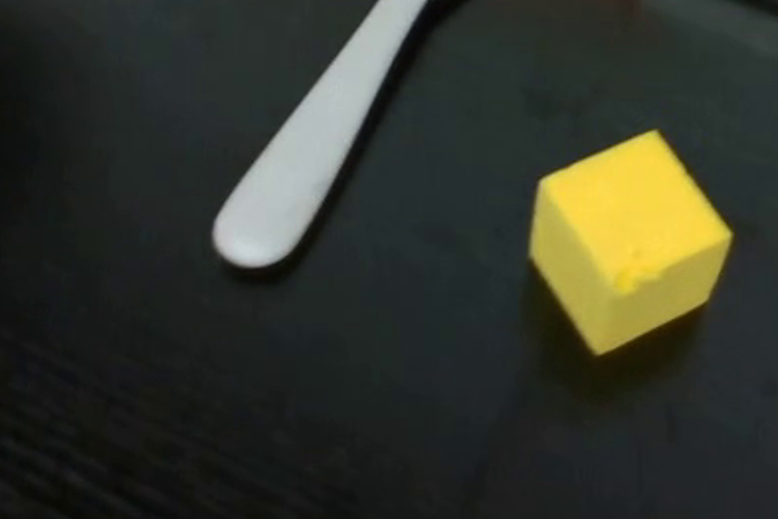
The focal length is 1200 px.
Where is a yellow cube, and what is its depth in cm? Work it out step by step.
Position in the image: (632, 242)
Edges: (587, 159), (668, 320)
Size in the image = sqrt((668 - 587)^2 + (320 - 159)^2) = 180 px
Real size: about 4.7 cm
Depth = focal length * real size / size in the image = 1200 * 4.7 / 180 = 31.3 cm
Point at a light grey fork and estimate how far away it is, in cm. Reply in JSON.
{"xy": [266, 216], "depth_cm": 31.4}
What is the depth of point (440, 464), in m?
0.285
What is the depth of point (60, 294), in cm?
30.4
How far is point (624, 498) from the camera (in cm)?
28.4
